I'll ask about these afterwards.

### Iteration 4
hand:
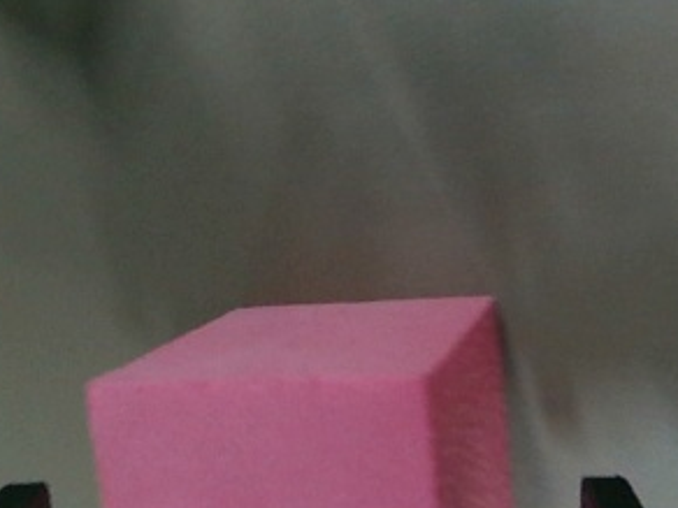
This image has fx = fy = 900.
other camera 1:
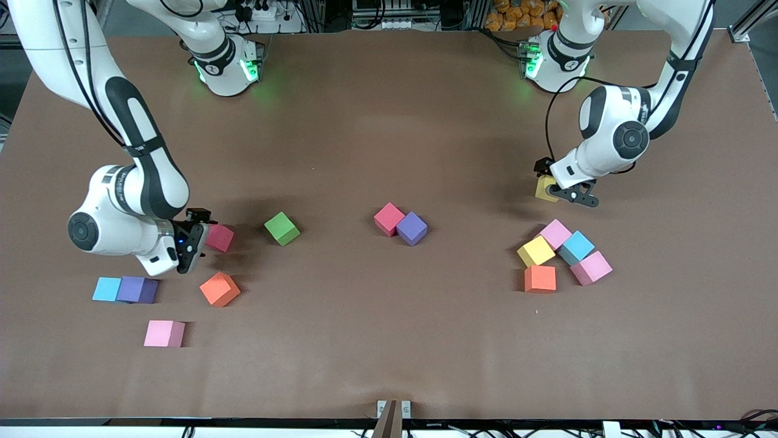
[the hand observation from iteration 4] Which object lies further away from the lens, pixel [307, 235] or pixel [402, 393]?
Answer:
pixel [307, 235]
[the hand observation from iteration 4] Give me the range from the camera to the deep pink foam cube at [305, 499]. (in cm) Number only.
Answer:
13.2

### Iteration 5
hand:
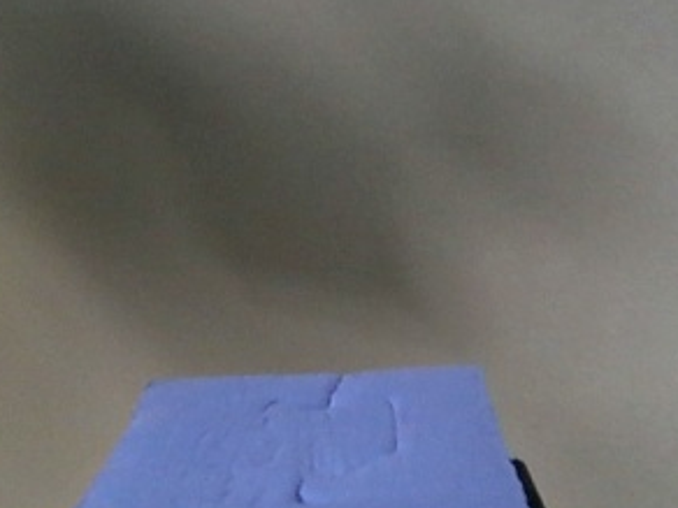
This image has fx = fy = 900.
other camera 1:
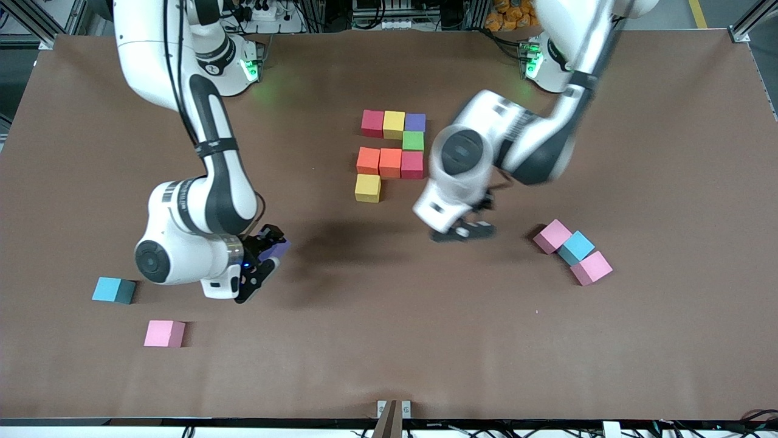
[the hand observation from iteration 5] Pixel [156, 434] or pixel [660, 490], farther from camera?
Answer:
pixel [660, 490]
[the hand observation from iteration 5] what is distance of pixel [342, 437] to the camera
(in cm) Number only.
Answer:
14.6

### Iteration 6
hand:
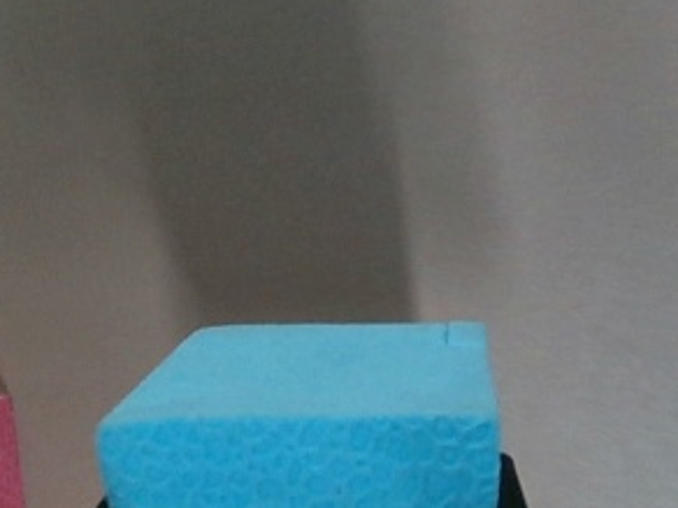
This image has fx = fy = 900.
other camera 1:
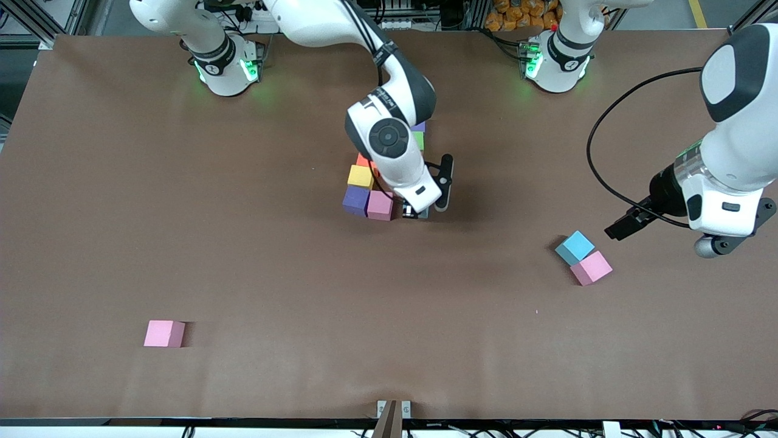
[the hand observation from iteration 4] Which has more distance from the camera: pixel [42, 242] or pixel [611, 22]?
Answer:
pixel [42, 242]
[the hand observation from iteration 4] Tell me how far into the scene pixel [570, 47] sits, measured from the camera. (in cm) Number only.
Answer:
17.1
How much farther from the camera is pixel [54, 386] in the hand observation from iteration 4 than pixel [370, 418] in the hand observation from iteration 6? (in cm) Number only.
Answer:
9.7
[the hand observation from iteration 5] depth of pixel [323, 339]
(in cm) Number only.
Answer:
30.6
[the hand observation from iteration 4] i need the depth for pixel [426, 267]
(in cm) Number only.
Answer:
18.9
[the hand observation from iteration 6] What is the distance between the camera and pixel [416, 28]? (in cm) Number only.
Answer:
25.8
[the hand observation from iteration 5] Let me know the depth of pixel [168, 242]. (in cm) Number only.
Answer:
32.3
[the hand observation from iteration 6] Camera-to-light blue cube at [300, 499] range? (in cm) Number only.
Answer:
13.3
